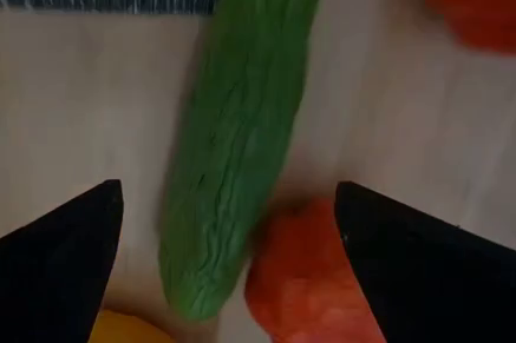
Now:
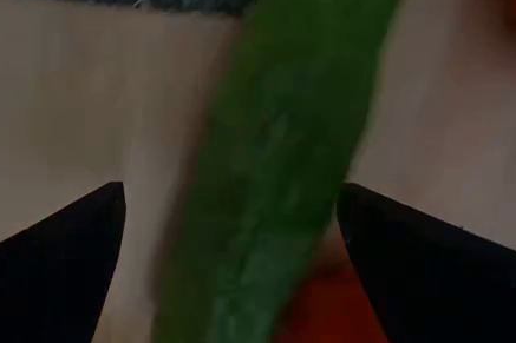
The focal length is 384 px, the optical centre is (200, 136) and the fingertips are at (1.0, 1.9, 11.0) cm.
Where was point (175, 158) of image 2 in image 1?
[168, 123]
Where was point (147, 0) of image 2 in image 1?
[137, 6]
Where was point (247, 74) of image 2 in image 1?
[215, 58]
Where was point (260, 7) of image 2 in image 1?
[222, 6]
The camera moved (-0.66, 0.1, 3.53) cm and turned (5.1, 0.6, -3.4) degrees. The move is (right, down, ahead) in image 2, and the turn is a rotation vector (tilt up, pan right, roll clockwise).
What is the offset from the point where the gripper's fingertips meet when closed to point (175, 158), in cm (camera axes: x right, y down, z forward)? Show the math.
Same point in image 1: (168, 123)
Lens distortion: small
With the camera's turn undone = (168, 123) rotated by (-5.1, -0.6, 3.4) degrees = (164, 155)
Shift in x = 164 − 175 = -11 px
Pixels from centre = 164 − 200 = -36 px
Depth = (focal length × move right − pixels from centre × move ahead) ÷ shift = (384 × (-0.66) − (-36) × 3.53) ÷ (-11) = (-253.44 − (-127.08)) ÷ (-11) = -126.36 ÷ (-11) = 11.5 cm
Right of the camera = (x − centre x) × depth ÷ focal length = (175 − 200) × 11.5 ÷ 384 = -0.7 cm
Down from the camera = (y − centre y) × depth ÷ focal length = (158 − 136) × 11.5 ÷ 384 = 0.7 cm
Offset = (right, down, depth) − fingertips = (-0.7, 0.7, 11.5) − (1.0, 1.9, 11.0) = (-1.7, -1.2, 0.5) cm
Is that point where the fingertips would close? maybe
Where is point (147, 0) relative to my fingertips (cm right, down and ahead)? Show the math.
Same point in image 1: (137, 6)
Lens distortion: small
With the camera's turn undone = (137, 6) rotated by (-5.1, -0.6, 3.4) degrees = (141, 39)
Shift in y = 39 − 0 = 39 px
Pixels from centre = 39 − 136 = -97 px
Depth = (focal length × move down − pixels from centre × move ahead) ÷ shift = (384 × 0.1 − (-97) × 3.53) ÷ 39 = (38.4 − (-342.41)) ÷ 39 = 380.81 ÷ 39 = 9.8 cm
Right of the camera = (x − centre x) × depth ÷ focal length = (147 − 200) × 9.8 ÷ 384 = -1.4 cm
Down from the camera = (y − centre y) × depth ÷ focal length = (0 − 136) × 9.8 ÷ 384 = -3.5 cm
Offset = (right, down, depth) − fingertips = (-1.4, -3.5, 9.8) − (1.0, 1.9, 11.0) = (-2.4, -5.4, -1.2) cm
Is that point where the fingertips would close? no
